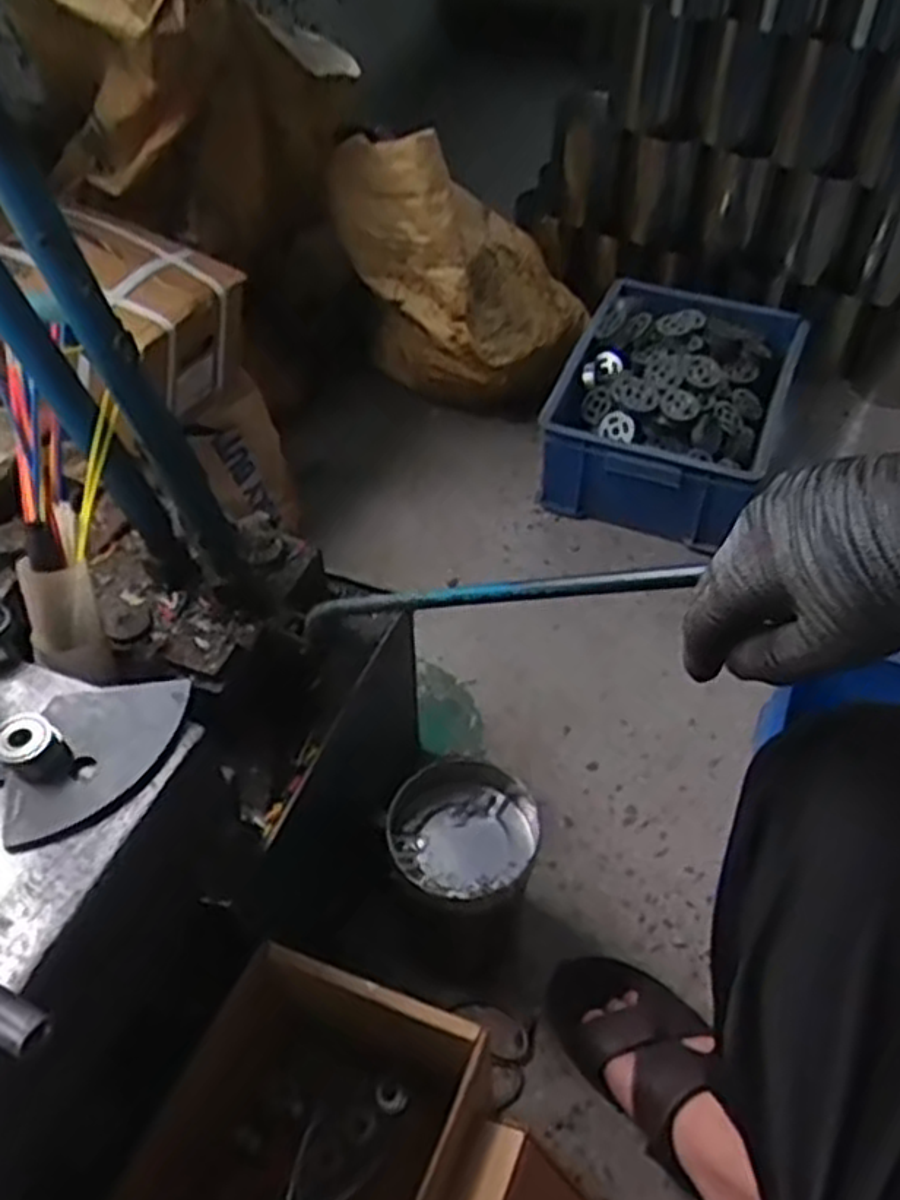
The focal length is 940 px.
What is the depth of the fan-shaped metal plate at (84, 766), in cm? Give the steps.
Endpoints: (2, 780), (191, 699)
True size ≈ 11.5 cm
Size in pixels = √((191 − 2)² + (780 − 699)²) = 206 px
Distance from the camera = focal length × true size ÷ size in pixels = 940 × 11.5 ÷ 206 = 52.5 cm
